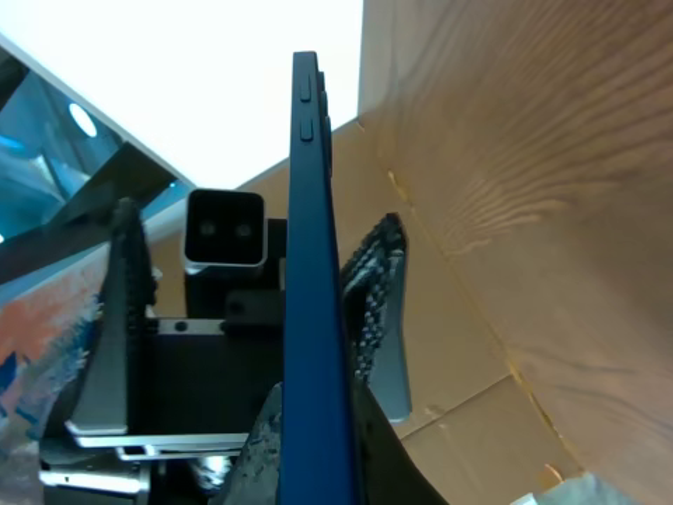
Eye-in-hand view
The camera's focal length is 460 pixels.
How far from the camera would you say point 98,400 is? Answer in a sentence. Answer: I'd say 0.143 m.
How far from the camera would you say point 652,86 is? Answer in a sentence. Answer: I'd say 0.278 m.
How far from the camera would you say point 48,470 is? Answer in a sentence. Answer: I'd say 0.226 m.
How far from the camera would you say point 436,206 is? Answer in a sentence. Answer: I'd say 0.805 m.
How far from the camera would you say point 202,225 is? Answer in a sentence. Answer: I'd say 0.232 m.
How far from the camera would you say point 76,434 is? Answer in a sentence. Answer: I'd say 0.147 m.
Does the gap between the lens and point 547,382 exceed 1.5 m? Answer: No
